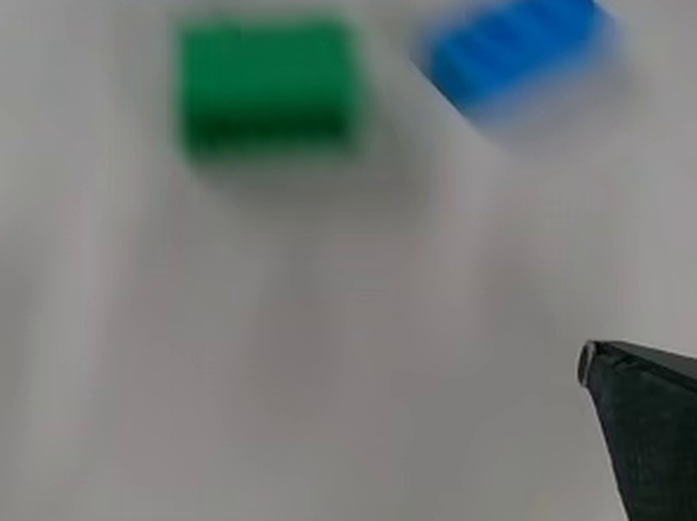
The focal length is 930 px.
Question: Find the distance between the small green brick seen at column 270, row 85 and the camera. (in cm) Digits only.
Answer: 16.5

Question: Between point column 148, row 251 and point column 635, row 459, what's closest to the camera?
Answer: point column 635, row 459

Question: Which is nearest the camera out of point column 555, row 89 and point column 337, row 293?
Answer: point column 337, row 293

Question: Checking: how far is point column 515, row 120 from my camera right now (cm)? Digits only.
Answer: 18.6

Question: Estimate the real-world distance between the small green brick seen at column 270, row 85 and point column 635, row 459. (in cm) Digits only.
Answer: 9.5

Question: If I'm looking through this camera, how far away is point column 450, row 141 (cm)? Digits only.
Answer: 18.3

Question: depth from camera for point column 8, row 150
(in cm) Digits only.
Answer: 17.6

